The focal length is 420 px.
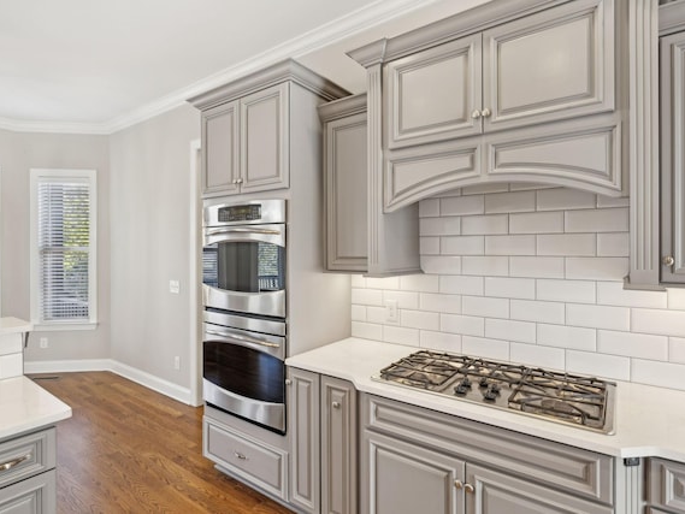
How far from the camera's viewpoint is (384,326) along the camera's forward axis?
2.56m

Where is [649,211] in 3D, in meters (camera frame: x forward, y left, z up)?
(1.44, -1.06, 0.16)

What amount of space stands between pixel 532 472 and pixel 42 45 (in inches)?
156

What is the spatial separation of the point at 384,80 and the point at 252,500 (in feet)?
7.98

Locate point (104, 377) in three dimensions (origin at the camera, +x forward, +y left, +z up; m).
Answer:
(4.65, 2.66, -1.34)

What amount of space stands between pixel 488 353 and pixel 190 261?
276 cm

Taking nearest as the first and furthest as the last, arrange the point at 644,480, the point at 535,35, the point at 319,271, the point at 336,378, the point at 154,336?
the point at 644,480 < the point at 535,35 < the point at 336,378 < the point at 319,271 < the point at 154,336

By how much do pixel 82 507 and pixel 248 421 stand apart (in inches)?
41.8

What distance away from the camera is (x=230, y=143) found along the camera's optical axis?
8.38 ft

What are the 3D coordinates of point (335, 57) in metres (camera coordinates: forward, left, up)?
(2.84, 0.05, 1.36)

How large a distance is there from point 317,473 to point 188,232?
8.50 feet

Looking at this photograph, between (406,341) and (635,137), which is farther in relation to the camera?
(406,341)

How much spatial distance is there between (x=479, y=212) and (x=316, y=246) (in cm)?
92

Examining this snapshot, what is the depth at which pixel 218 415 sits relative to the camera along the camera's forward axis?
2612 mm

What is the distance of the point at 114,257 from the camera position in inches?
190

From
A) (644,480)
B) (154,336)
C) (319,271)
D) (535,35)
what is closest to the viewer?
(644,480)

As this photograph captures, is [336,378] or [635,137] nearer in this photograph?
[635,137]

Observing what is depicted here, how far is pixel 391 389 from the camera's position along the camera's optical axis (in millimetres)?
1765

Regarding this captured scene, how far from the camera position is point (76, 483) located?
263 centimetres

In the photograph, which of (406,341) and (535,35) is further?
(406,341)

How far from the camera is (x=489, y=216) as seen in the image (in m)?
2.15

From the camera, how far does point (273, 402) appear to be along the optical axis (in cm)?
228

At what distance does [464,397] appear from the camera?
164 cm
